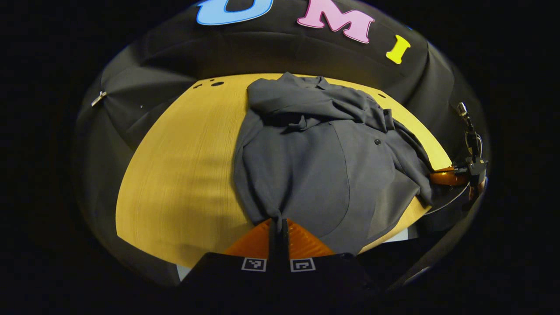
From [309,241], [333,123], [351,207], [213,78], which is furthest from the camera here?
[213,78]

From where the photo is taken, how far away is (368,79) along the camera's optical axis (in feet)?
1.78

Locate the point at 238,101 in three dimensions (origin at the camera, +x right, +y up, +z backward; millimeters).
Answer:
(-110, 183, -333)

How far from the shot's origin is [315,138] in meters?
0.22

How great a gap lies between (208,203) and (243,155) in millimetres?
92

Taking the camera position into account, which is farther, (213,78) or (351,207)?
(213,78)

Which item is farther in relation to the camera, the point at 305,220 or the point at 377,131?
the point at 377,131

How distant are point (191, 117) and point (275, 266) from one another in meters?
0.37

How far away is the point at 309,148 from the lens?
0.21 m

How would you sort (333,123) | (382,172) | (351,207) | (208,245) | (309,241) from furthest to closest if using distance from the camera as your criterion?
(333,123)
(382,172)
(351,207)
(208,245)
(309,241)

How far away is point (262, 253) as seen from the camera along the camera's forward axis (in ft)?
0.25

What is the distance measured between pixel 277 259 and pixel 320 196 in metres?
0.11

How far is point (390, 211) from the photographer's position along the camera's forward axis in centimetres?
14.0

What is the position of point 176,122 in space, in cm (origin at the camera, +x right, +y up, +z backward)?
(-26.1, 11.2, -27.1)

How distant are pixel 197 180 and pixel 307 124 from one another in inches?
8.22

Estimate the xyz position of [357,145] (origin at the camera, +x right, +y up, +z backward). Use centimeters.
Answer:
(13.7, 3.1, -21.8)

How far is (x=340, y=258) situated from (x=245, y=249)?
6.5 centimetres

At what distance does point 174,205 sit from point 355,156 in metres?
0.29

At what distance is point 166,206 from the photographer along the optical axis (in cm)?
14.4

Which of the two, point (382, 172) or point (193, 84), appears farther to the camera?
point (193, 84)

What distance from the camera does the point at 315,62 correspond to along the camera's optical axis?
48.2 centimetres

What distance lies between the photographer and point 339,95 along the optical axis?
264 millimetres

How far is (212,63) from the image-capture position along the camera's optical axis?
0.42m
